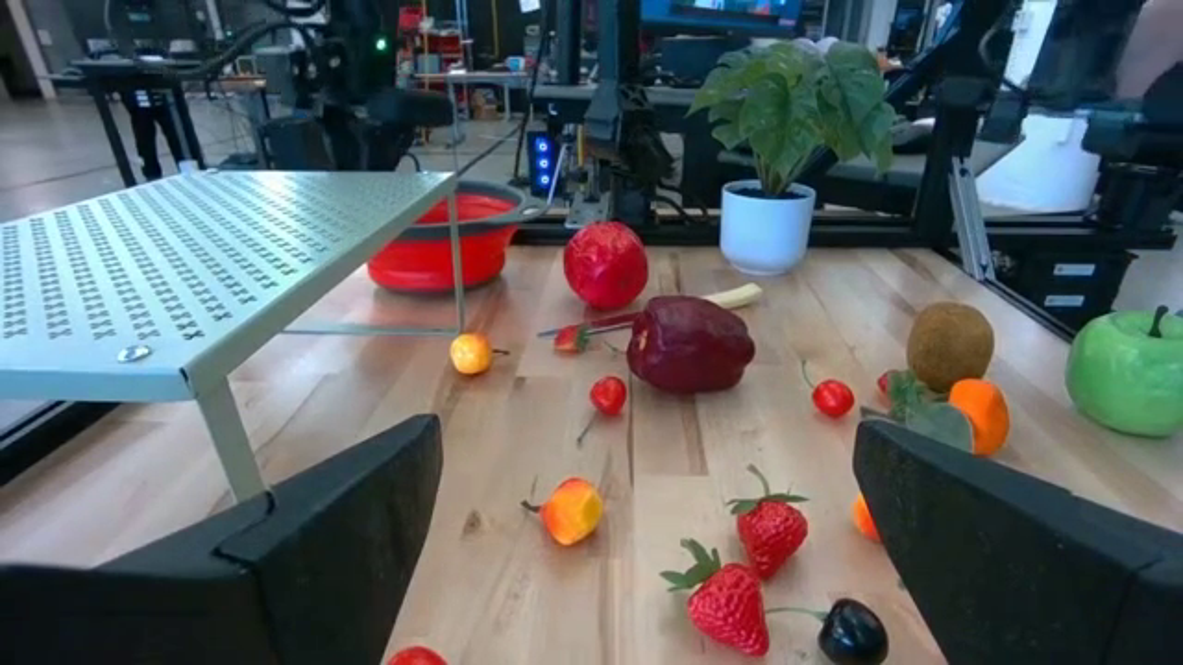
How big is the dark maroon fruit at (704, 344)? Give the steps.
True size ≈ 8.8 cm
Endpoints: (629, 344), (753, 344)
Apparent size = 753 − 629 = 124 px
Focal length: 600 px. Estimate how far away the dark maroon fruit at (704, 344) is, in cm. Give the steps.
Depth = focal length × true size / apparent size = 600 × 8.8 / 124 = 42.6 cm
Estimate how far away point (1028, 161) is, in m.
0.87
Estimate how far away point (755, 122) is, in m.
0.58
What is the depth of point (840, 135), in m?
0.59
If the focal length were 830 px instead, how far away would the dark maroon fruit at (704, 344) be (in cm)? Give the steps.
Depth = focal length × true size / apparent size = 830 × 8.8 / 124 = 58.9 cm
